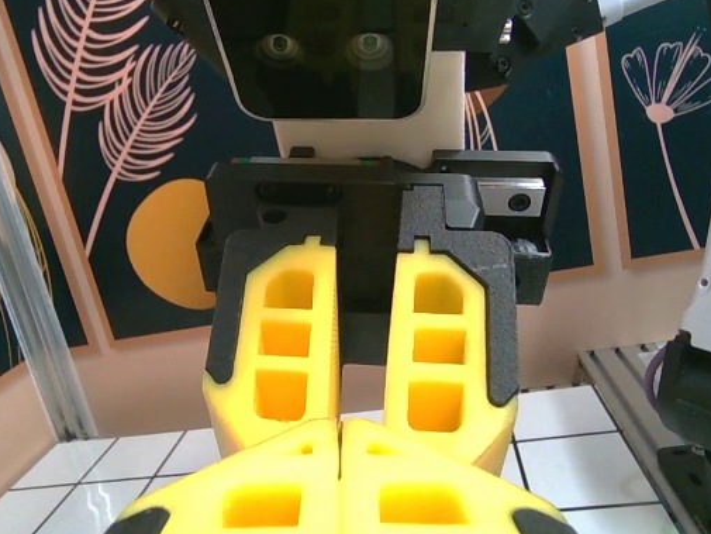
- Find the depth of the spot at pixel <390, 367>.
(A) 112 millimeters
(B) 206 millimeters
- (A)
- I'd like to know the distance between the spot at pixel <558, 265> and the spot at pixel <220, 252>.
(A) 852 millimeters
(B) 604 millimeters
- (B)
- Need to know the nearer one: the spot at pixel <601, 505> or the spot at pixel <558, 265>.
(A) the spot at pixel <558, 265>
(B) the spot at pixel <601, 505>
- (B)
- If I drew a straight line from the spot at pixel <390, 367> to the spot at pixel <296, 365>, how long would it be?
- 19 millimeters
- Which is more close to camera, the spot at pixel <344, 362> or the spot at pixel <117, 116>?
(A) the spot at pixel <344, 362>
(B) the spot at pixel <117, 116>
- (A)
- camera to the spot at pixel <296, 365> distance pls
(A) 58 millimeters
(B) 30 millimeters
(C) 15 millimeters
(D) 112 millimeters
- (D)
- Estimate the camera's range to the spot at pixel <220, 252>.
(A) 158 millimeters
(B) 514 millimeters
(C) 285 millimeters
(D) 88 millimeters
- (A)
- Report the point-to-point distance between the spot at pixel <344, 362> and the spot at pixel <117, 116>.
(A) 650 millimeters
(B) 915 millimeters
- (A)
